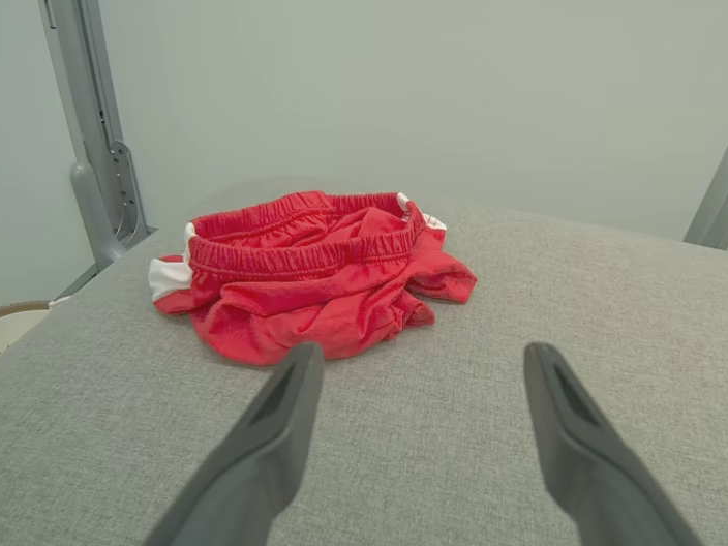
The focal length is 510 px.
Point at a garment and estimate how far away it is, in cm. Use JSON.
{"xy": [304, 268], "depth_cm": 29.9}
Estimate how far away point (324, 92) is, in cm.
78.3
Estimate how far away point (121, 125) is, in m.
0.870
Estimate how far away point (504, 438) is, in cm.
27.2
